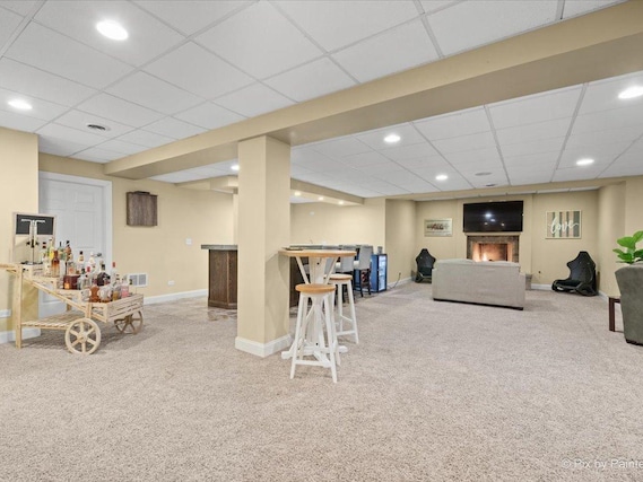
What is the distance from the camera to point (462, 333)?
4.21m

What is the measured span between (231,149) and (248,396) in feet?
8.79

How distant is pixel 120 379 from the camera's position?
2.61 m

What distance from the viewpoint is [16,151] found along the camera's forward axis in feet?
11.8

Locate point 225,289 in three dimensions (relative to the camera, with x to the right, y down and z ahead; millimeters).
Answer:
(-1649, 826, 5475)

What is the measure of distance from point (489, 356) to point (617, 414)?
114 centimetres

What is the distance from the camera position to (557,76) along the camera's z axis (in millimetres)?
2247

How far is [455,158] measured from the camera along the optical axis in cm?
498

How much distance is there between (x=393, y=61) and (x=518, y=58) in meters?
0.77

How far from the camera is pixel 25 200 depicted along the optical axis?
146 inches

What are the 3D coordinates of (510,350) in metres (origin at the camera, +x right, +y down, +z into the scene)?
(1.99, 1.16, 3.58)

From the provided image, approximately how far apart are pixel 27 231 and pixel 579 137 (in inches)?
261

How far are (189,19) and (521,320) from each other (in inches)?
216

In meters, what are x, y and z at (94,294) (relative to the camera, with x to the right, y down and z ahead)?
(-2.39, 0.56, 3.30)

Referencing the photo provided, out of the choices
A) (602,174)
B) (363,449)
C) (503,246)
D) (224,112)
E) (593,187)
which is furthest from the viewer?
(503,246)

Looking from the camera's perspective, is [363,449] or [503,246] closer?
[363,449]

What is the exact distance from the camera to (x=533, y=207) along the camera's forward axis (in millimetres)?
8593

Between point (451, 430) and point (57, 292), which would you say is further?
point (57, 292)

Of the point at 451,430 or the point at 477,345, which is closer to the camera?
the point at 451,430

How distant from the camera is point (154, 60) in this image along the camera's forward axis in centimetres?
225

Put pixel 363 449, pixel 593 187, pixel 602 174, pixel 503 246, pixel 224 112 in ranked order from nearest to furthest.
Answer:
1. pixel 363 449
2. pixel 224 112
3. pixel 602 174
4. pixel 593 187
5. pixel 503 246

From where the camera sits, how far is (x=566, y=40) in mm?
1976

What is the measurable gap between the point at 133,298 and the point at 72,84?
2193 millimetres
